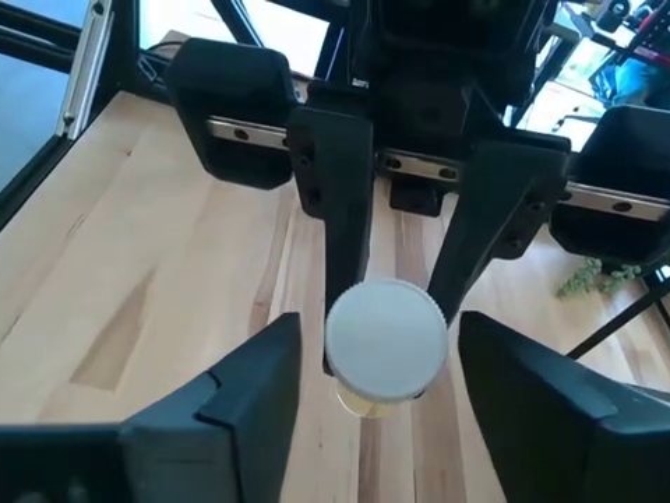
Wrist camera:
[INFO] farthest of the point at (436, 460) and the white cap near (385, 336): the point at (436, 460)
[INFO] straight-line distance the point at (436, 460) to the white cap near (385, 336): 0.304m
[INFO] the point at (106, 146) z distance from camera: 0.469m
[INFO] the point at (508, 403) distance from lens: 0.081m
